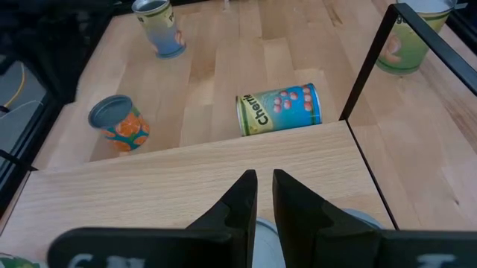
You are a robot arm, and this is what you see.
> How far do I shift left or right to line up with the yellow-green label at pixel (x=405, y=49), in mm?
225 mm to the right, approximately.
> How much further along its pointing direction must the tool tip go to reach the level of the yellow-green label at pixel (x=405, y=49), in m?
0.269 m ahead.
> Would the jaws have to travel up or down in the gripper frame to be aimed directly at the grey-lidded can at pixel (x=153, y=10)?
Go up.
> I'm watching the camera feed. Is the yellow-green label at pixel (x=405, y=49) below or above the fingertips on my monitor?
The yellow-green label at pixel (x=405, y=49) appears above the fingertips in the photo.
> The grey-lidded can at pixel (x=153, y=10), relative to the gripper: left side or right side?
Hmm, left.
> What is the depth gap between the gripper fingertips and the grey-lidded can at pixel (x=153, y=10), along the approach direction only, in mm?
365 mm in the pointing direction.
